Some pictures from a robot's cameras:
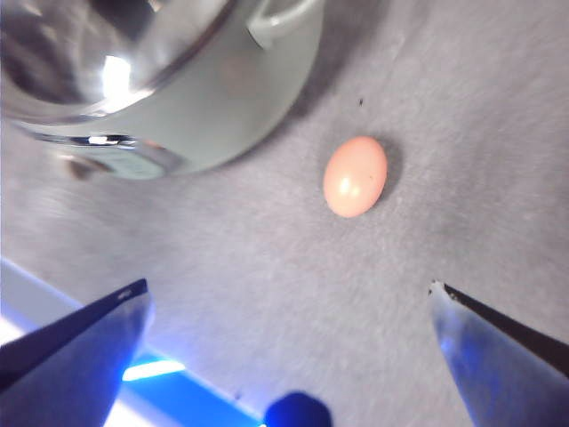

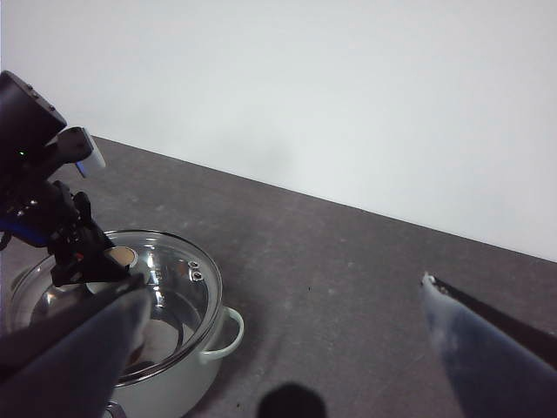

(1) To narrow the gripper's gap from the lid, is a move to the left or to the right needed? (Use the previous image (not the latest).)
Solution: Left
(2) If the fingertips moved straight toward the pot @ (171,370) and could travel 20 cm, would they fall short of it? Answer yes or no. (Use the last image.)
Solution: Yes
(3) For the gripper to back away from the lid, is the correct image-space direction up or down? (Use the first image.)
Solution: Down
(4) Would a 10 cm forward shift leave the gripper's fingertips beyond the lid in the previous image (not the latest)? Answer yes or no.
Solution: No
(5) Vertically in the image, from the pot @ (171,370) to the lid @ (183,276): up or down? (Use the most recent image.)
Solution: Up
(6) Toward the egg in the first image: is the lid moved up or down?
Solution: Down
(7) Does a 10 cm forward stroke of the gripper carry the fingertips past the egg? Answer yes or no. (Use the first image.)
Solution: No
